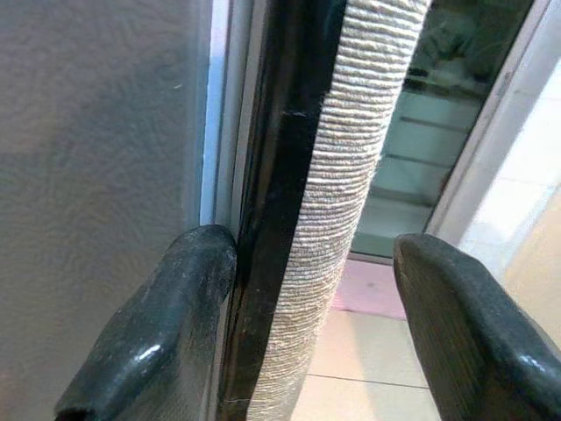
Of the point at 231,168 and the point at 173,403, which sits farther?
the point at 231,168

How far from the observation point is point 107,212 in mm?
97

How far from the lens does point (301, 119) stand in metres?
0.070

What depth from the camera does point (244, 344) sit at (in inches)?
4.13

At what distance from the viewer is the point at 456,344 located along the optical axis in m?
0.066

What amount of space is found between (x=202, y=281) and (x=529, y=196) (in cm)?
111.9

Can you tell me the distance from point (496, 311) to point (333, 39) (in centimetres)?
5.6

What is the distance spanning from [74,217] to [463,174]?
1.135m

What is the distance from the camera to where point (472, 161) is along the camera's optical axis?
1009 mm

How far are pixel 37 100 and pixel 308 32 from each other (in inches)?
2.50

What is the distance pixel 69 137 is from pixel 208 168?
0.033m

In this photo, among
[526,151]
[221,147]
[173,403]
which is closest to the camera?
[173,403]

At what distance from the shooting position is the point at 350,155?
7.8 centimetres

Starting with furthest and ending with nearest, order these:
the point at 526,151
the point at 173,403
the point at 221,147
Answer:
the point at 526,151
the point at 221,147
the point at 173,403

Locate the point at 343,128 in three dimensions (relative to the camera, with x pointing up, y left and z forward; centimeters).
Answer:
(1.7, -1.2, 7.4)

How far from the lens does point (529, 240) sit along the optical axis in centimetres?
100.4

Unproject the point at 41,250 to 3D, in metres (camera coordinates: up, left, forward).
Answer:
(-0.011, 0.070, 0.102)

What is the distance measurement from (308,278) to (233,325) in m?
0.027

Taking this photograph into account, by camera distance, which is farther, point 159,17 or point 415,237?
point 415,237

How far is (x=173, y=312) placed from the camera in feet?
0.202

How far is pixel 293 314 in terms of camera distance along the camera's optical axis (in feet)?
0.331

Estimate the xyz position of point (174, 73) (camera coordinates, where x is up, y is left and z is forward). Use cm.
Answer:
(3.1, 2.5, 8.0)

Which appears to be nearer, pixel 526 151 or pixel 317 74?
pixel 317 74
